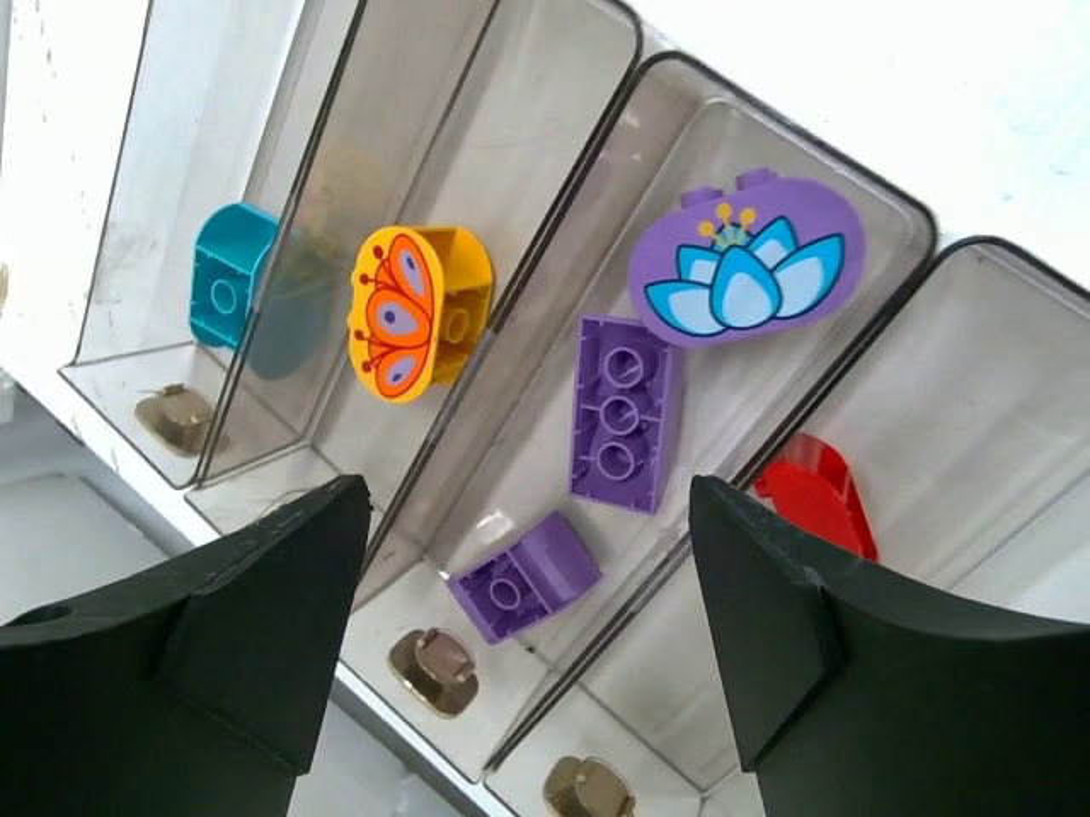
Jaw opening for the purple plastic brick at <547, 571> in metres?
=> ~0.031 metres
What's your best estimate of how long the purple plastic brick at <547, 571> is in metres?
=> ~0.054 metres
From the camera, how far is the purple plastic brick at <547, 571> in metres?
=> ~0.246 metres
